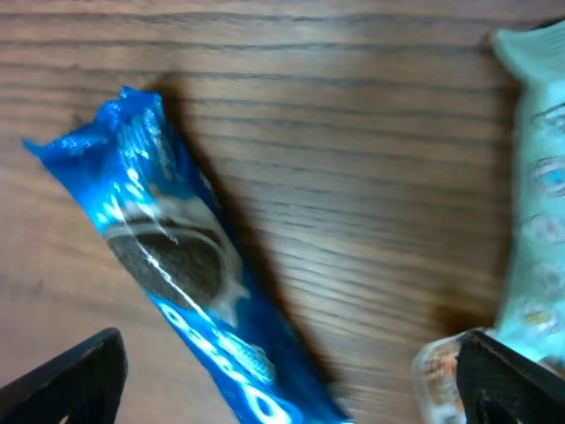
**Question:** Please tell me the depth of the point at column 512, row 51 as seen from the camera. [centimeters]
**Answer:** around 11.4 cm

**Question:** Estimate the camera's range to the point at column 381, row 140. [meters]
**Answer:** around 0.140 m

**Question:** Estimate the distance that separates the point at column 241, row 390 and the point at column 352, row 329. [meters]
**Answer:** around 0.059 m

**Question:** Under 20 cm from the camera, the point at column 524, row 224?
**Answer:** yes

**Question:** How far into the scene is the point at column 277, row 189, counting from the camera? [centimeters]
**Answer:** around 15.9 cm

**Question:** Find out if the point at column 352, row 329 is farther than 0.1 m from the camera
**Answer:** yes

